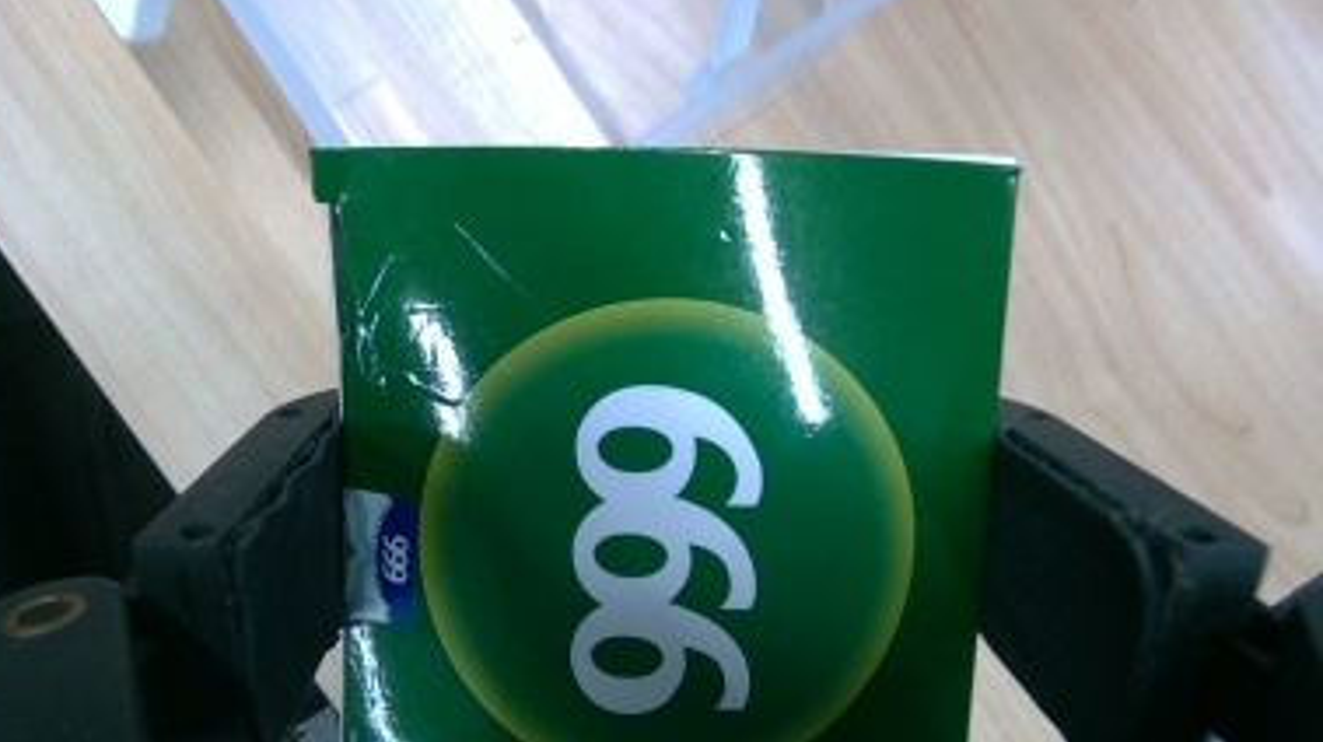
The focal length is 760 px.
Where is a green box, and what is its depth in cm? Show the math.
Pixel: (670, 337)
Endpoints: (348, 474), (988, 474)
Size in the image = 988 − 348 = 640 px
True size ≈ 7.1 cm
Depth = focal length × true size ÷ size in the image = 760 × 7.1 ÷ 640 = 8.4 cm
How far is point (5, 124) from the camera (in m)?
0.288
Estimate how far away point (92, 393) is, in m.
0.345
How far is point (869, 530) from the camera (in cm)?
8.3
